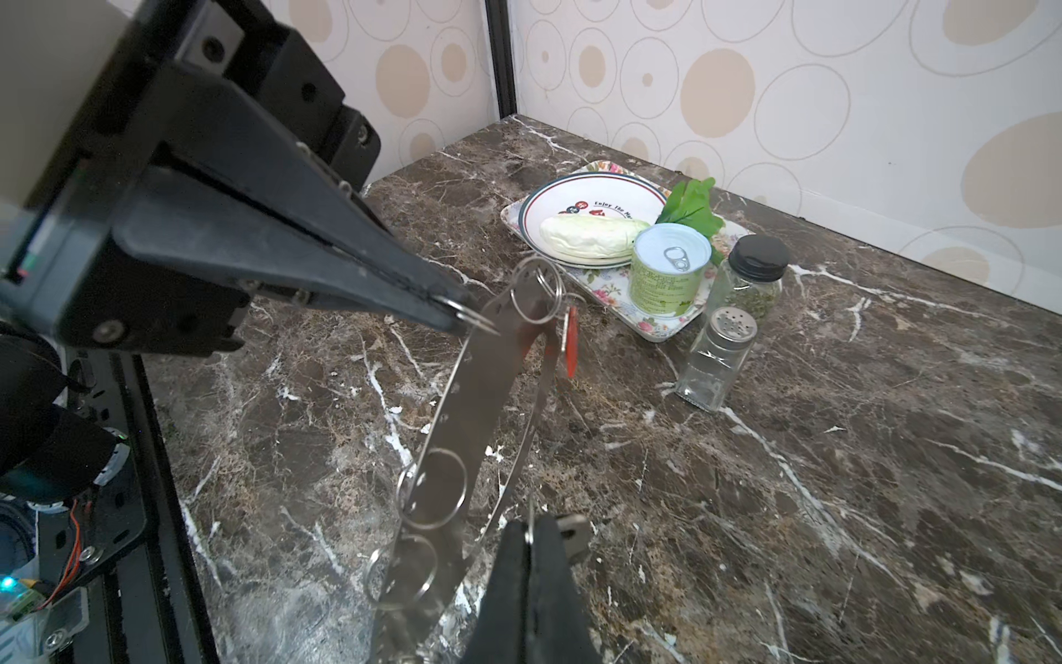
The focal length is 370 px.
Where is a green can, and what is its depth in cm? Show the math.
Pixel: (672, 250)
Endpoints: (665, 315), (675, 223)
Span in the image = √((675 − 665)² + (315 − 223)²) = 93 px
Physical span ≈ 9.3 cm
Distance = focal length × physical span / span in the image = 370 × 9.3 / 93 = 37.0 cm
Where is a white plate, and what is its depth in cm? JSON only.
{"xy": [603, 195], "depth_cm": 53.8}
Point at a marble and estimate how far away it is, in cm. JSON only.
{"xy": [835, 522], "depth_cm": 27.3}
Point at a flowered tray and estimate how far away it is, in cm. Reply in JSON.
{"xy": [606, 284], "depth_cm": 44.0}
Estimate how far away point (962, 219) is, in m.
0.415
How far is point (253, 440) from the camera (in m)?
0.353
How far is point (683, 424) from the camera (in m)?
0.329
